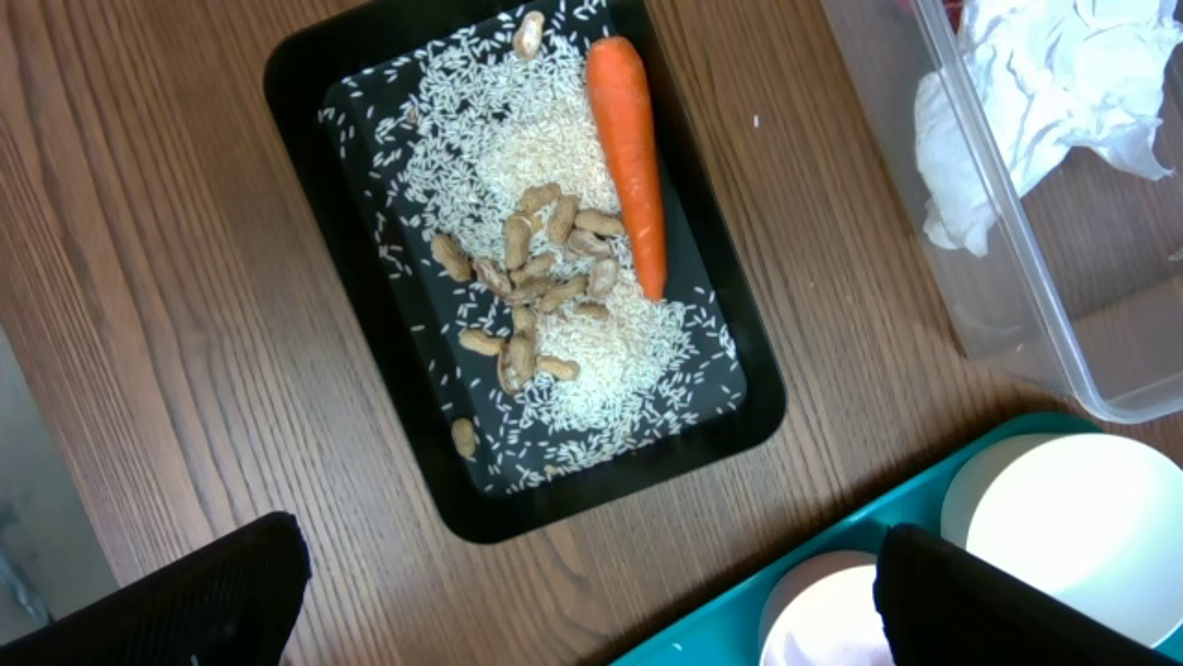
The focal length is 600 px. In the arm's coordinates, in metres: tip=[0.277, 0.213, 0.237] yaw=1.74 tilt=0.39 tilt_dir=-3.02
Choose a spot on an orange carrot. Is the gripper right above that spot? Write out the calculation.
Orange carrot: at (618, 89)
Going straight down, the gripper lands at: (583, 367)
Gap right in the image ≈ 0.016 m
Gap up in the image ≈ 0.140 m
Image right, in the arm's axes = (cos(yaw), sin(yaw)) = (cos(1.74), sin(1.74)) = (-0.168, 0.986)
Image up, in the arm's axes = (-sin(yaw), cos(yaw)) = (-0.986, -0.168)
Move = gap right * image right + gap up * image up = 0.016 * (-0.168, 0.986) + 0.140 * (-0.986, -0.168) = (-0.141, -0.008) m
New position = tip + move = (0.277, 0.213) + (-0.141, -0.008) = (0.136, 0.205) m
Distance to move = sqrt((-0.141)^2 + (-0.008)^2) = 0.141 m
Lined up (within 0.02 m)? 0.141 >= 0.02, so no
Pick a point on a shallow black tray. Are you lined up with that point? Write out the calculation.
Shallow black tray: at (379, 30)
Going straight down, the gripper lands at: (583, 367)
Gap right in the image ≈ -0.105 m
Gap up in the image ≈ 0.173 m
Image right, in the arm's axes = (cos(yaw), sin(yaw)) = (cos(1.74), sin(1.74)) = (-0.168, 0.986)
Image up, in the arm's axes = (-sin(yaw), cos(yaw)) = (-0.986, -0.168)
Move = gap right * image right + gap up * image up = -0.105 * (-0.168, 0.986) + 0.173 * (-0.986, -0.168) = (-0.153, -0.133) m
New position = tip + move = (0.277, 0.213) + (-0.153, -0.133) = (0.124, 0.080) m
Distance to move = sqrt((-0.153)^2 + (-0.133)^2) = 0.203 m
Lined up (within 0.02 m)? 0.203 >= 0.02, so no
